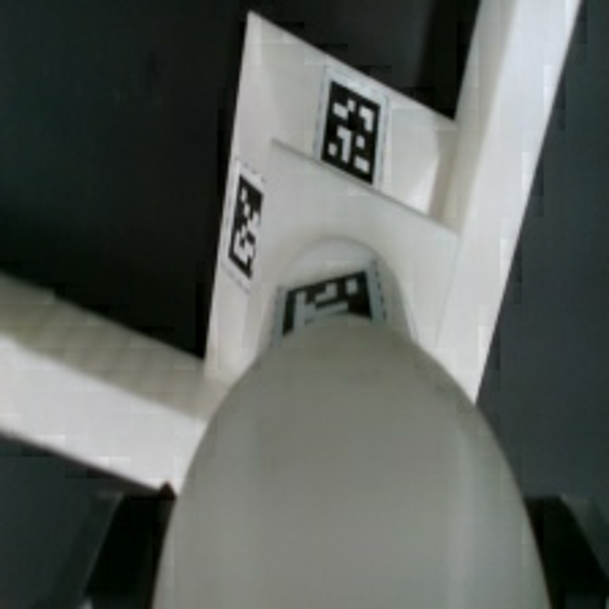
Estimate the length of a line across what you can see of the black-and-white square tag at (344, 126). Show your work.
True span: about 2.5 cm
Edges: (319, 124), (384, 130)
Span in the image = sqrt((384 - 319)^2 + (130 - 124)^2) = 65 px
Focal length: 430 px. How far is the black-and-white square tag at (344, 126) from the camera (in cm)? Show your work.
Distance from the camera = focal length * true span / span in the image = 430 * 2.5 / 65 = 16.5 cm
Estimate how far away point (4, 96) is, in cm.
16.9
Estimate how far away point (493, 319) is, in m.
0.165
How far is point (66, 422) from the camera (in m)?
0.162
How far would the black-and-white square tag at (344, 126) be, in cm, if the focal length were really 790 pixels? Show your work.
Distance from the camera = focal length * true span / span in the image = 790 * 2.5 / 65 = 30.4 cm
